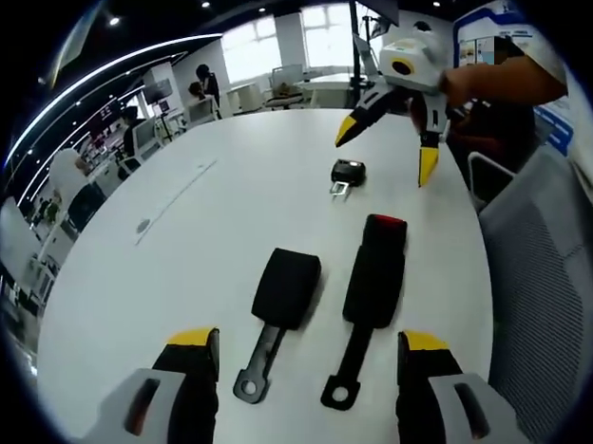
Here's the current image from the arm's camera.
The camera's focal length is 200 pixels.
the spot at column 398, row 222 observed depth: 0.21 meters
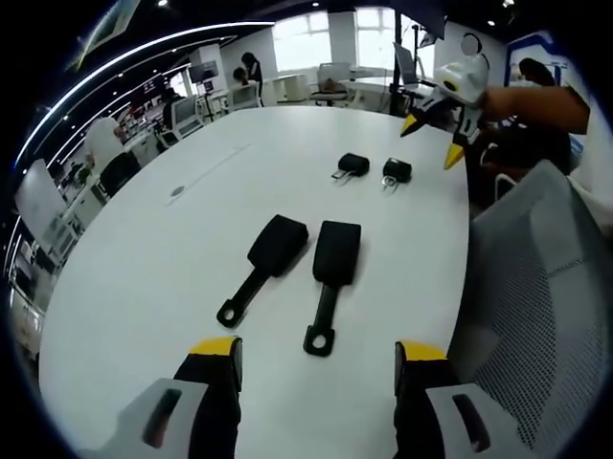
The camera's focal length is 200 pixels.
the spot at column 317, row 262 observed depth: 0.22 meters
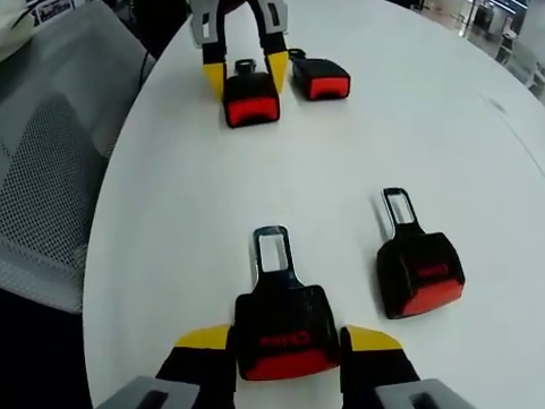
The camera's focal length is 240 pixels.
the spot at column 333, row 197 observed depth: 0.18 meters
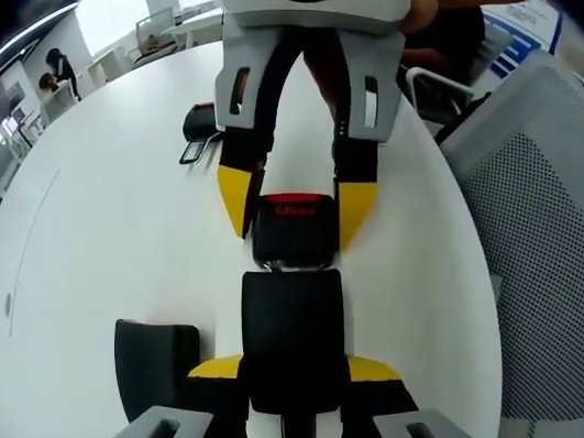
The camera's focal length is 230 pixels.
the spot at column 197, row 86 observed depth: 0.29 meters
